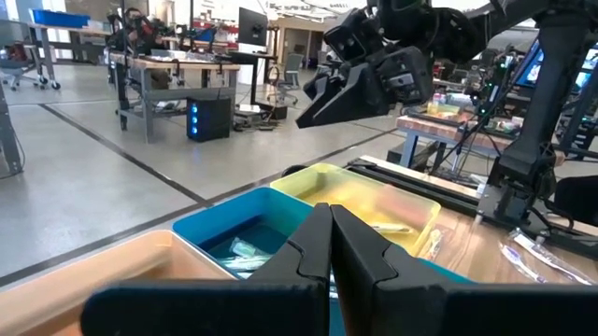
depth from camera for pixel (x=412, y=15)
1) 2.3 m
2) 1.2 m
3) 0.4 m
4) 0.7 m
3) 0.4 m

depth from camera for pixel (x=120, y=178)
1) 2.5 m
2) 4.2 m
1) 2.5 m

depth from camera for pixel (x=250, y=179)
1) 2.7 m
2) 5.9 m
1) 2.7 m

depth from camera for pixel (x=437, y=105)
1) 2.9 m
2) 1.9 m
2) 1.9 m

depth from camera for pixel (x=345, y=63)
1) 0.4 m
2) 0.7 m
1) 0.4 m

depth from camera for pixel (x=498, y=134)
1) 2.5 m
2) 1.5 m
2) 1.5 m

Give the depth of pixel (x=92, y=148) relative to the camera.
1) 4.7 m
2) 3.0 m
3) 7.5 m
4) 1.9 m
2) 3.0 m

